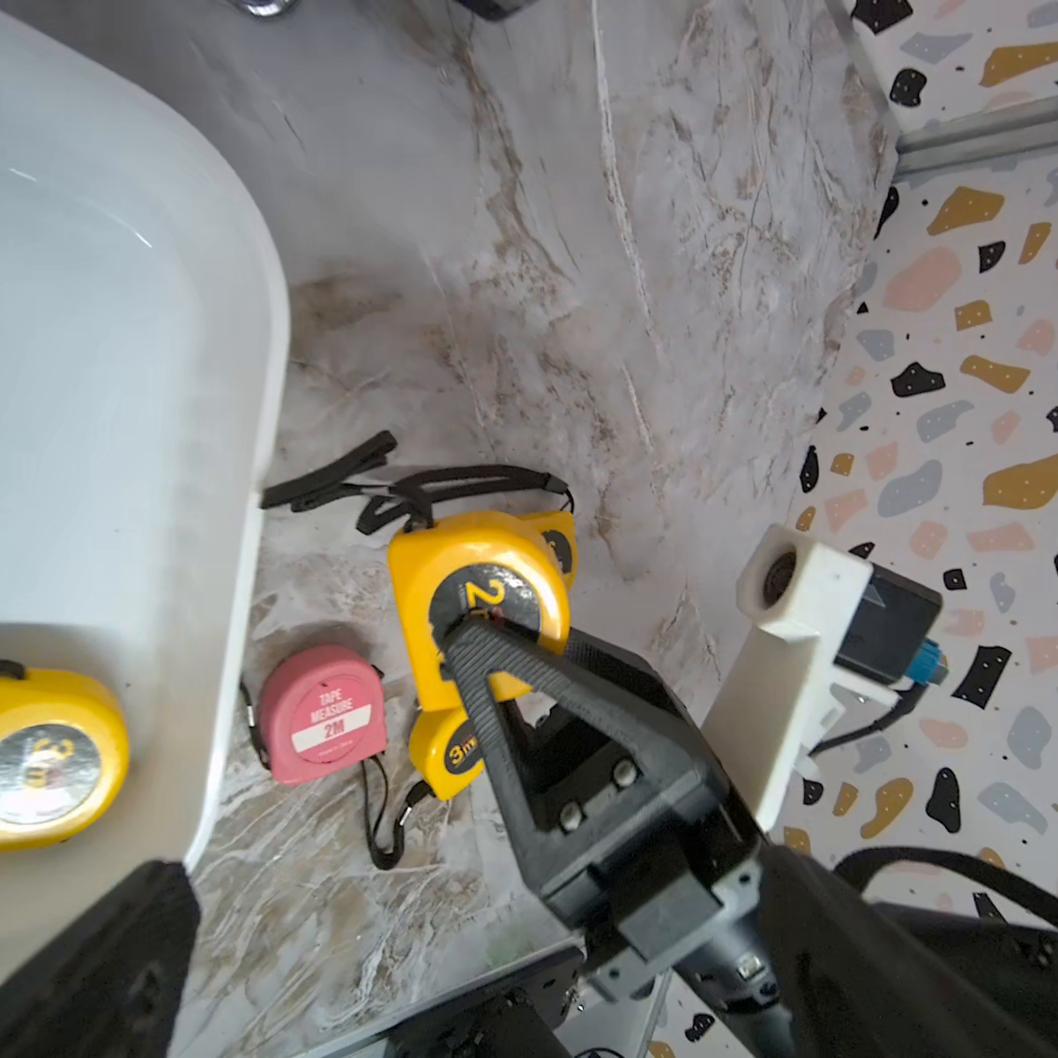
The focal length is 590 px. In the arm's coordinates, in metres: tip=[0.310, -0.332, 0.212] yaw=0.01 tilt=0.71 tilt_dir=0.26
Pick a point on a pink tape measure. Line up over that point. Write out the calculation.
Pink tape measure: at (320, 725)
Going straight down, the gripper lands at: (203, 601)
Offset right in the image ≈ 0.050 m
Offset up in the image ≈ -0.082 m
Image right, in the arm's axes = (cos(yaw), sin(yaw)) = (cos(0.01), sin(0.01)) = (1.000, 0.010)
Image up, in the arm's axes = (-sin(yaw), cos(yaw)) = (-0.010, 1.000)
Move = offset right × image right + offset up × image up = 0.050 × (1.000, 0.010) + (-0.082) × (-0.010, 1.000) = (0.051, -0.082) m
Goal = tip + move = (0.310, -0.332) + (0.051, -0.082) = (0.361, -0.414) m
Length of the move = √(0.051² + (-0.082)²) = 0.097 m
Lined up to begin with (within 0.02 m)? 0.097 ≥ 0.02, so no
